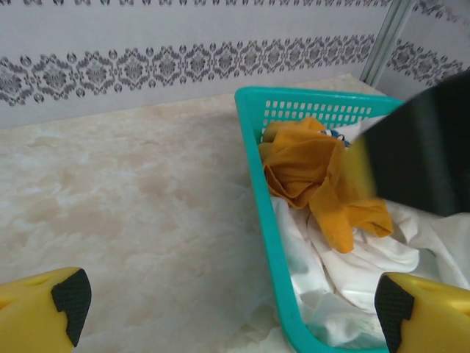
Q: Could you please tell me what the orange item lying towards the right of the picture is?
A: A crumpled piece of cloth
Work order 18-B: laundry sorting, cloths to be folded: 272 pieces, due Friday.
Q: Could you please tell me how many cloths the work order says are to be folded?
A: The work order says 272 pieces are to be folded.
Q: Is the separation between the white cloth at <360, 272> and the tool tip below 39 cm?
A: Yes
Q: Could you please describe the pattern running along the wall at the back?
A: Ornate grey floral bands
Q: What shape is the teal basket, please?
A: It is roughly rectangular with rounded corners.
